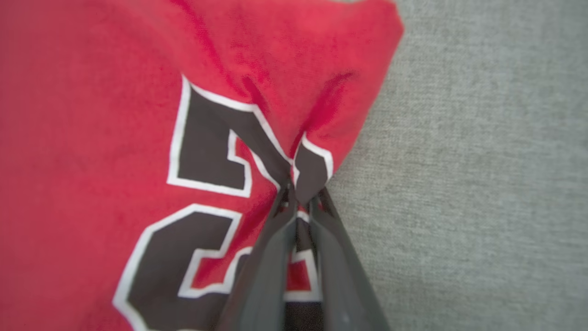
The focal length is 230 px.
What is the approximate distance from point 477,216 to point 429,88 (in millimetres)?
53

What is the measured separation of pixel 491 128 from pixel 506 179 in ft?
0.068

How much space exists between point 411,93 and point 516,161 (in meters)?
0.048

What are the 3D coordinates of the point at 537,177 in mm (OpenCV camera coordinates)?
(95, 5, 85)

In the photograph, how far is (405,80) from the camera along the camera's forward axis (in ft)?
0.298

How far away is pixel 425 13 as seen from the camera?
94mm

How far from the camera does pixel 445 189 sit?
8.6 cm

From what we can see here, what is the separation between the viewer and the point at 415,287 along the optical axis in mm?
85

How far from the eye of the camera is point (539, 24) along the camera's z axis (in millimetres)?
91

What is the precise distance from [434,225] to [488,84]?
0.061 metres

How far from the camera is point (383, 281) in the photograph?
0.086 m

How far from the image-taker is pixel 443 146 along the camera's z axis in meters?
0.088

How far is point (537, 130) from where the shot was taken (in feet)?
0.284

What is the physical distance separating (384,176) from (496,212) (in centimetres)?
4.5

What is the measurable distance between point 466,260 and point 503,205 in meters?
0.026

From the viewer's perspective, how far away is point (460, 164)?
0.285 ft

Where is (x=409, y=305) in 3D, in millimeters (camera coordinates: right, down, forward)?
(44, 54, 85)

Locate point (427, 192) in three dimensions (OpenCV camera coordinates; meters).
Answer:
(0.051, 0.011, 0.087)
